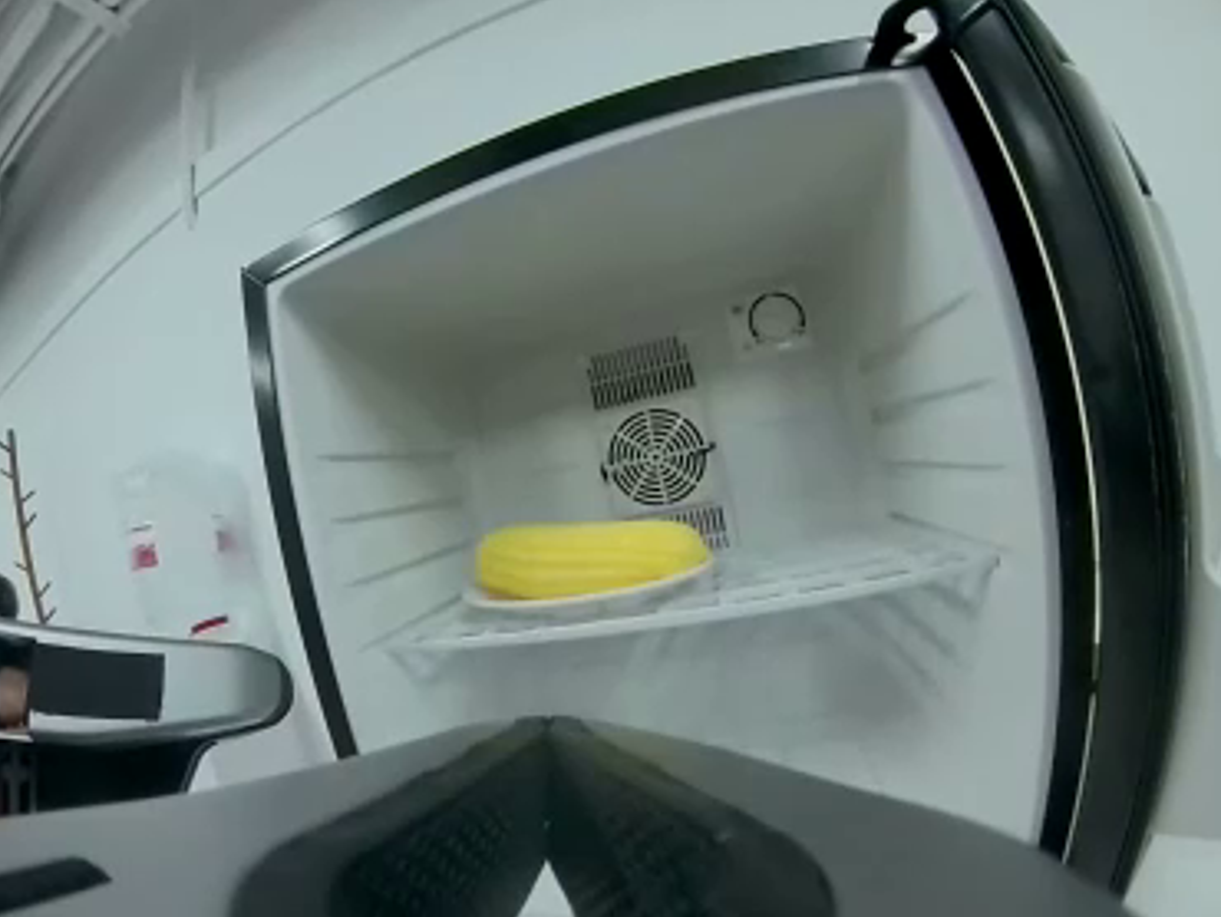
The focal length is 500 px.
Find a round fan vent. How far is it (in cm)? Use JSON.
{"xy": [658, 453], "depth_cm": 41.6}
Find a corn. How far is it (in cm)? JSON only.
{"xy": [562, 559], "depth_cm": 30.7}
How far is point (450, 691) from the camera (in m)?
0.358
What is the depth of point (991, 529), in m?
0.207
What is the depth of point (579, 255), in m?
0.317
